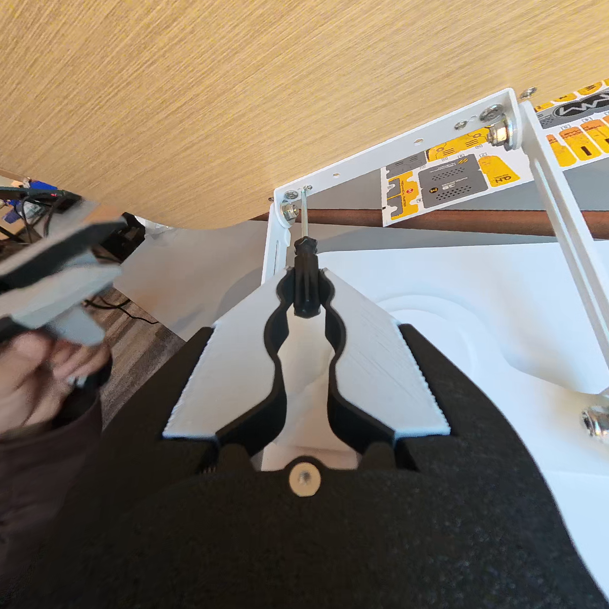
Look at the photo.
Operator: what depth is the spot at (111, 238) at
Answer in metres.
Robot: roughly 0.644 metres
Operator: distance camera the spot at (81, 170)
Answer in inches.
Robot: roughly 6.3 inches
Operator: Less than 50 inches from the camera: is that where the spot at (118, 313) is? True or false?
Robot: false
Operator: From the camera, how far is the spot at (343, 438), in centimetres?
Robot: roughly 7.5 centimetres
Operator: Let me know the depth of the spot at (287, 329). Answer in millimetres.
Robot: roughly 108 millimetres
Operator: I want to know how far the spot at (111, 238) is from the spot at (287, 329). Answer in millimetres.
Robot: roughly 707 millimetres
